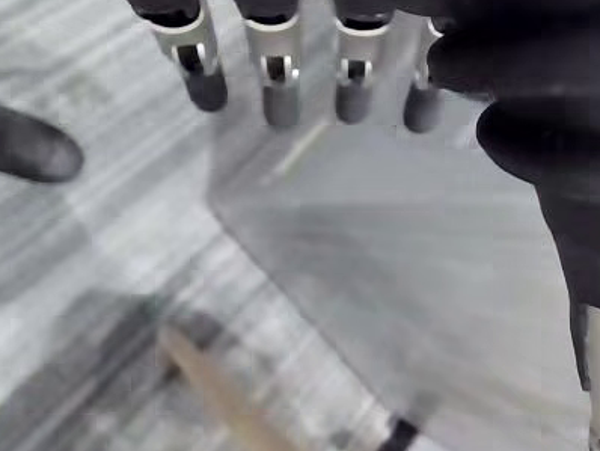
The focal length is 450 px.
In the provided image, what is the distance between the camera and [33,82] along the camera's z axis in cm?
51.7

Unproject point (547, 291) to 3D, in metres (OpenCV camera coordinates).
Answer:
(0.147, 0.039, 0.269)

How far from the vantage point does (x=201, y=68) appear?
0.16 meters

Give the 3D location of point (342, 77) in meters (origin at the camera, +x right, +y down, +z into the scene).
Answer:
(0.015, -0.052, 0.157)

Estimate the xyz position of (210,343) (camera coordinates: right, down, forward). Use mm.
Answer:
(-120, 158, 626)

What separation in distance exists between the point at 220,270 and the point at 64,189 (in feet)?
0.71

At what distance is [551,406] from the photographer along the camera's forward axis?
367 mm

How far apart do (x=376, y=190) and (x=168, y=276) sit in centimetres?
36.6

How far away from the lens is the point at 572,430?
1.229 ft

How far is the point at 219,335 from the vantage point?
63.2 cm

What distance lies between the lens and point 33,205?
52.1 centimetres

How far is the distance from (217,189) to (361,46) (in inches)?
19.88

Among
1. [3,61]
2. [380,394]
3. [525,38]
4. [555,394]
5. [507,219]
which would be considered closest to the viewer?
[525,38]

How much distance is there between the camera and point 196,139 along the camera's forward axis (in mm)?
614

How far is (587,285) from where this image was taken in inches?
2.92

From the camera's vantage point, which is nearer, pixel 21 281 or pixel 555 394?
pixel 555 394

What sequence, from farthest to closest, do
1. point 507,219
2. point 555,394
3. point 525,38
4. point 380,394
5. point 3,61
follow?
1. point 380,394
2. point 3,61
3. point 555,394
4. point 507,219
5. point 525,38

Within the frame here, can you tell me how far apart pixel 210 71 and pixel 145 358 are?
0.50 meters

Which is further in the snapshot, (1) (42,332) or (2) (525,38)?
(1) (42,332)

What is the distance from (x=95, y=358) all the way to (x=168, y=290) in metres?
0.11

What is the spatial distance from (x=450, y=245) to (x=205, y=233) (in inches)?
15.57

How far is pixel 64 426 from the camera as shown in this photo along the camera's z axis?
21.09 inches
